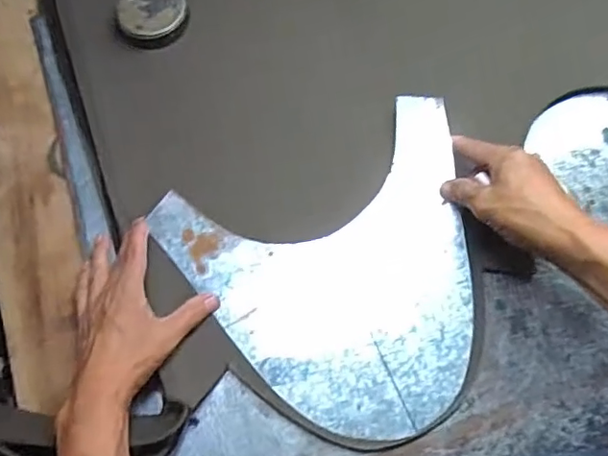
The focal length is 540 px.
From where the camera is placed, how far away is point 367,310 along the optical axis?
0.483m

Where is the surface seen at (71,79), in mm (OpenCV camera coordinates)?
(-254, -163, 580)

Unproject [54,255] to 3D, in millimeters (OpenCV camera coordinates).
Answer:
(-243, 27, 521)

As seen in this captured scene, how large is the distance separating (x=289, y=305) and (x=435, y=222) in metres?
0.156

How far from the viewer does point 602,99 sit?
55.1 cm

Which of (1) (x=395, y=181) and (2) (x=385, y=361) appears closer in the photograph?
(2) (x=385, y=361)

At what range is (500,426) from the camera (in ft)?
1.470

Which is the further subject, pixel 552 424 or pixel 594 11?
pixel 594 11

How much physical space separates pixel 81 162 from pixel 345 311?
1.008 feet

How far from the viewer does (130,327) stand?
16.86 inches

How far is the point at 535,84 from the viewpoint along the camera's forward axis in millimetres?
903

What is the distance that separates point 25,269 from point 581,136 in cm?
55.5

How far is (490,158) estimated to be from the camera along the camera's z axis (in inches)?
18.01

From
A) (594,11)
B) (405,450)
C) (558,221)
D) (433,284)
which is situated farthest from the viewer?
(594,11)

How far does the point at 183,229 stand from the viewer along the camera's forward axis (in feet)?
1.669

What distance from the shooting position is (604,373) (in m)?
0.458

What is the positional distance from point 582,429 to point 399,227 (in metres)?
0.220

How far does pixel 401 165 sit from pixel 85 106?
334 millimetres

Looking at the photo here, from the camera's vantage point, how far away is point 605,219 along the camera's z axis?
20.04 inches

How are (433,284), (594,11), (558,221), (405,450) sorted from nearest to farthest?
(558,221)
(405,450)
(433,284)
(594,11)

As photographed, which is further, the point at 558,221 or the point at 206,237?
the point at 206,237

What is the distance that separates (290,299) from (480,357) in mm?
169

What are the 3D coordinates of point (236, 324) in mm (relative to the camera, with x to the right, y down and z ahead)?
(-60, 86, 482)
